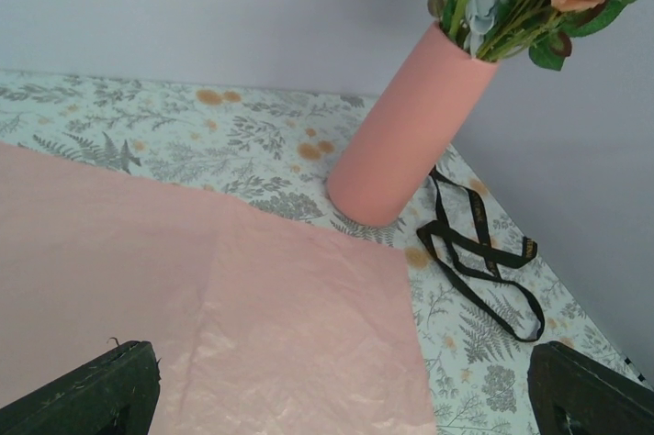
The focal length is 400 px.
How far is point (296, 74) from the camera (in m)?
0.724
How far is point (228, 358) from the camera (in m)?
0.390
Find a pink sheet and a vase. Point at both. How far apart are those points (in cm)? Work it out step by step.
Pink sheet: pixel (98, 254), depth ≈ 40.2 cm
Vase: pixel (431, 95), depth ≈ 44.0 cm
Difference across the image ≈ 38.8 cm
Depth difference = 44.0 - 40.2 = 3.8 cm
Total distance = √(difference across the image² + depth difference²) = √(38.8² + 3.8²) = 39.0 cm
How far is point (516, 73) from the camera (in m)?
0.804
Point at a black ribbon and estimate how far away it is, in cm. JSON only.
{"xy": [496, 257], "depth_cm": 66.8}
